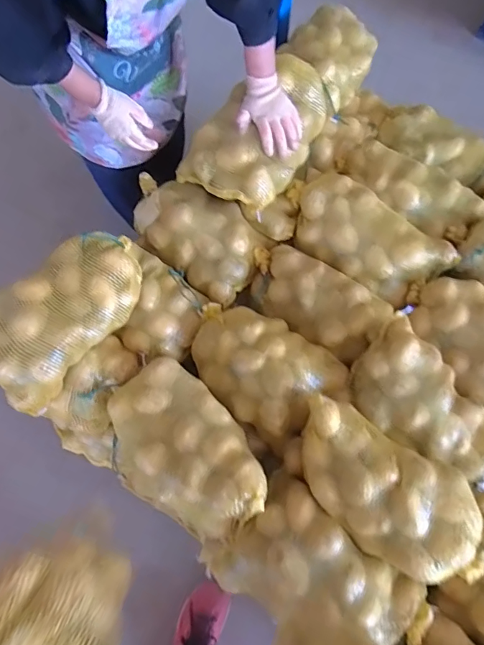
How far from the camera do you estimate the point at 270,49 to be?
87.8 centimetres

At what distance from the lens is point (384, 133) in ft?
3.620

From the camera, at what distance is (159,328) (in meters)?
0.898

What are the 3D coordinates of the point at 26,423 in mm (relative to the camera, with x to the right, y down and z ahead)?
(-749, 351, 1516)

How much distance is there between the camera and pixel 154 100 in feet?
3.378

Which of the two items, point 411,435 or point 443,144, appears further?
point 443,144

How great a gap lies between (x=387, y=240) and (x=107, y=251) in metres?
0.580

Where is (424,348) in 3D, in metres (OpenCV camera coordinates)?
(0.333, 0.048, 0.793)

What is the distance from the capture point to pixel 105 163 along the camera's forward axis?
1067 mm

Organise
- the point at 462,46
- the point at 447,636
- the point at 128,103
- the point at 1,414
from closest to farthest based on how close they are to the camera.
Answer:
the point at 447,636 → the point at 128,103 → the point at 1,414 → the point at 462,46

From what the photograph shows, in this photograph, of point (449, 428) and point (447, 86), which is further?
point (447, 86)

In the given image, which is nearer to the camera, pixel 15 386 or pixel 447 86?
pixel 15 386

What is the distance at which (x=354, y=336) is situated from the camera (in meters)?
0.874

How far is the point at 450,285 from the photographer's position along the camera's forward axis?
2.885 ft

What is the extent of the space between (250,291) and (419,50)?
2054mm

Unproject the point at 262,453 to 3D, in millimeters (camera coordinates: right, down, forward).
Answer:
(42, 268, 891)

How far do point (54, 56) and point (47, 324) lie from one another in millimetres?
454

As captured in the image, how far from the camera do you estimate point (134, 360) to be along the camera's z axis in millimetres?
881

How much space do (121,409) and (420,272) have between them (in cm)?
67.0

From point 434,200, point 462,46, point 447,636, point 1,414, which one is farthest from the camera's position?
point 462,46

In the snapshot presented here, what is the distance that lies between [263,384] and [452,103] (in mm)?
2171

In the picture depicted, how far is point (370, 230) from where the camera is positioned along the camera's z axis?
37.03 inches

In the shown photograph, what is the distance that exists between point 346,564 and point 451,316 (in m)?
0.500
